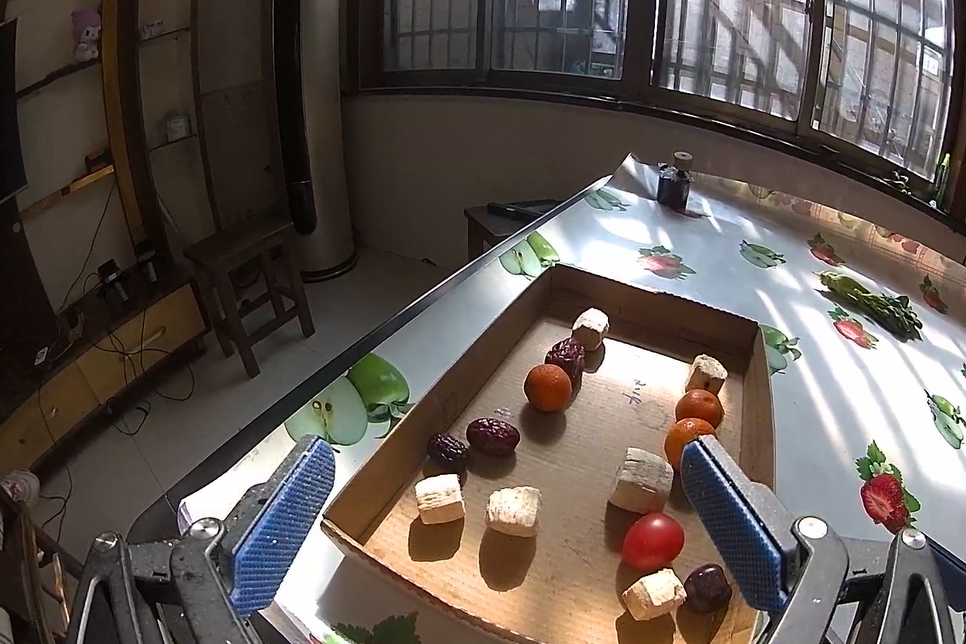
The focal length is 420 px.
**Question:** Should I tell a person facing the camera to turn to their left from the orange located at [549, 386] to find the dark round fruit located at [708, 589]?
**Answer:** yes

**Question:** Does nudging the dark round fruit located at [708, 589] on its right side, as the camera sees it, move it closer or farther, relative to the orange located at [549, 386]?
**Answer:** closer

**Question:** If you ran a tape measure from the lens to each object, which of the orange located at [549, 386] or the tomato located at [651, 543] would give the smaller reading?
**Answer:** the tomato

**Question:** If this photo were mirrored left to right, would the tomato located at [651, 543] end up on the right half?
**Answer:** no

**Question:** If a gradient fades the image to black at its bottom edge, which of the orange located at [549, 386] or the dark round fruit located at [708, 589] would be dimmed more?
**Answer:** the dark round fruit

